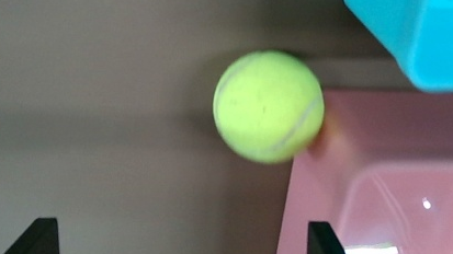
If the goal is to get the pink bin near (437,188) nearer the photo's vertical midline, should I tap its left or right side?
Right
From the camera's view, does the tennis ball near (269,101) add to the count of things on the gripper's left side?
No
